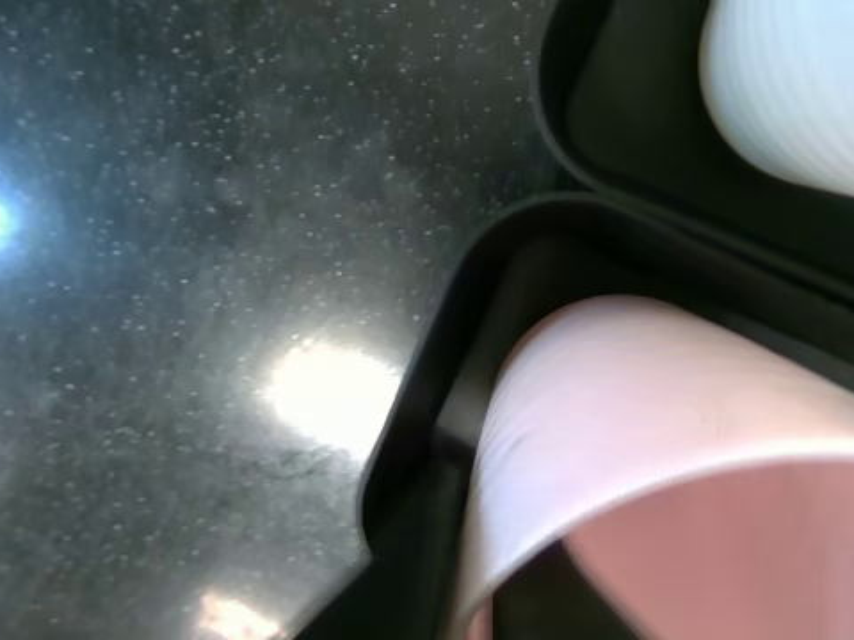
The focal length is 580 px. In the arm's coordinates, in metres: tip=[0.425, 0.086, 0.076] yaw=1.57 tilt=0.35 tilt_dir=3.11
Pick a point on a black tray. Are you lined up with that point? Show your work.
Black tray: at (723, 240)
Going straight down, the gripper lands at: (454, 437)
Error right in the picture: about 0.059 m
Error up in the picture: about 0.050 m
Picture right, in the arm's axes = (cos(yaw), sin(yaw)) = (cos(1.57), sin(1.57)) = (0.001, 1.000)
Picture up, in the arm's axes = (-sin(yaw), cos(yaw)) = (-1.000, 0.001)
Move = error right * picture right + error up * picture up = 0.059 * (0.001, 1.000) + 0.050 * (-1.000, 0.001) = (-0.050, 0.059) m
New position = tip + move = (0.425, 0.086) + (-0.050, 0.059) = (0.375, 0.145) m
Length of the move = sqrt((-0.050)^2 + 0.059^2) = 0.077 m
Lined up (within 0.02 m)? 0.077 >= 0.02, so no
